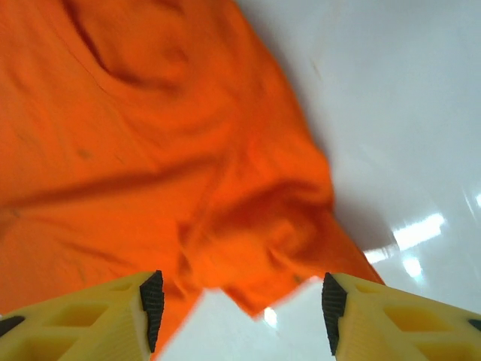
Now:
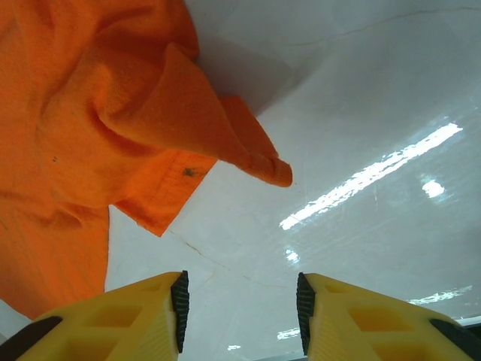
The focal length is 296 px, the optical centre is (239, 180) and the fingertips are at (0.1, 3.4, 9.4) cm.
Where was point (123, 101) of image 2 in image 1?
[296, 245]
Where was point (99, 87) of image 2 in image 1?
[281, 234]
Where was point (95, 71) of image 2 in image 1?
[282, 226]
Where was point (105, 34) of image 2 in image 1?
[284, 196]
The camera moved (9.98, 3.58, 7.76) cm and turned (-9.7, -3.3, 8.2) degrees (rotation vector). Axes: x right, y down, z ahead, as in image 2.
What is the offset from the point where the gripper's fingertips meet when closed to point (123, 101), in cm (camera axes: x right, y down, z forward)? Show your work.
Same point in image 1: (296, 245)
Lens distortion: small
Corrected for the turn = (296, 245) rotated by (9.7, 3.3, -8.2) degrees = (318, 185)
Disparity in x = 318 - 123 = 195 px
Pixels from centre = 318 - 239 = 79 px
Depth = (focal length * move right - pixels from centre * move ahead) / disparity = (296 * 9.98 - 79 * 7.76) / 195 = (2954.08 - 613.04) / 195 = 2341.04 / 195 = 12.0 cm
Right of the camera = (x - centre x) * depth / focal length = (123 - 239) * 12.0 / 296 = -4.7 cm
Down from the camera = (y - centre y) * depth / focal length = (101 - 180) * 12.0 / 296 = -3.2 cm
Offset = (right, down, depth) - fingertips = (-4.7, -3.2, 12.0) - (0.1, 3.4, 9.4) = (-4.8, -6.6, 2.6) cm
Would the fingertips close on that exact spot? no
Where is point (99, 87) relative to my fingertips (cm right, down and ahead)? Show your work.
Same point in image 1: (281, 234)
Lens distortion: small
Corrected for the turn = (281, 234) rotated by (9.7, 3.3, -8.2) degrees = (301, 176)
Disparity in x = 301 - 99 = 202 px
Pixels from centre = 301 - 239 = 62 px
Depth = (focal length * move right - pixels from centre * move ahead) / disparity = (296 * 9.98 - 62 * 7.76) / 202 = (2954.08 - 481.12) / 202 = 2472.96 / 202 = 12.2 cm
Right of the camera = (x - centre x) * depth / focal length = (99 - 239) * 12.2 / 296 = -5.8 cm
Down from the camera = (y - centre y) * depth / focal length = (87 - 180) * 12.2 / 296 = -3.8 cm
Offset = (right, down, depth) - fingertips = (-5.8, -3.8, 12.2) - (0.1, 3.4, 9.4) = (-5.9, -7.2, 2.8) cm
Would the fingertips close on that exact spot? no
